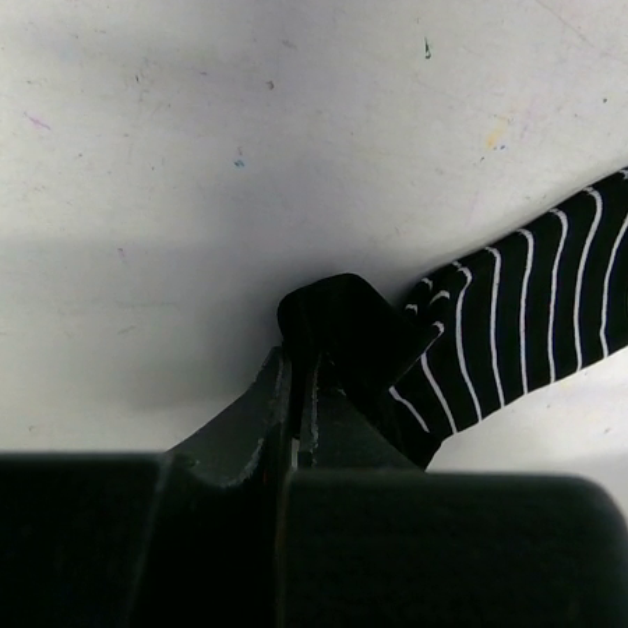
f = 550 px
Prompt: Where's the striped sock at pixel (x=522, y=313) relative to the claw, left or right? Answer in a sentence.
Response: From the hand's current position, the striped sock at pixel (x=522, y=313) is to the right.

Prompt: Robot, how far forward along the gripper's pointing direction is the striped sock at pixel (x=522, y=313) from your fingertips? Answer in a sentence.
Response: The remaining forward travel before the fingers are even with the striped sock at pixel (x=522, y=313) is 26 mm.

